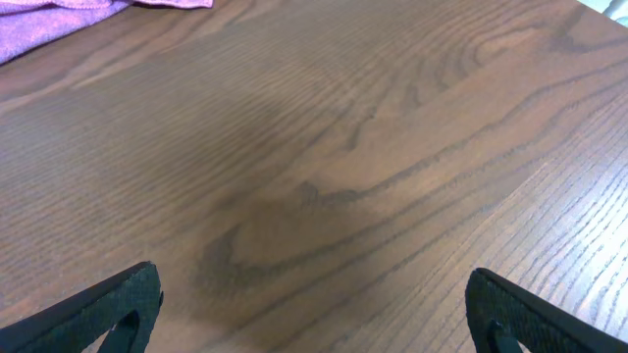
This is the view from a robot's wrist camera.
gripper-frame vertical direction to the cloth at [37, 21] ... up
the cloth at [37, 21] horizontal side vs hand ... left
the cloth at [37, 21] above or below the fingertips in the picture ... above
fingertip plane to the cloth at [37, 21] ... 22.7 cm
